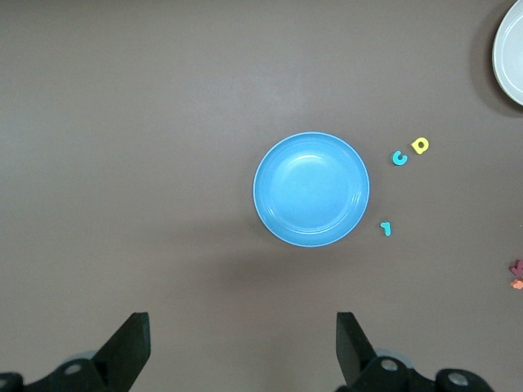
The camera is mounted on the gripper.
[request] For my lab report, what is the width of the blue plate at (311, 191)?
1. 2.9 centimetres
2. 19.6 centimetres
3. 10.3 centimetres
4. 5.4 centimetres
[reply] 2
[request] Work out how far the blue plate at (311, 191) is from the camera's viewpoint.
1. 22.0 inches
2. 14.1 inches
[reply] 1
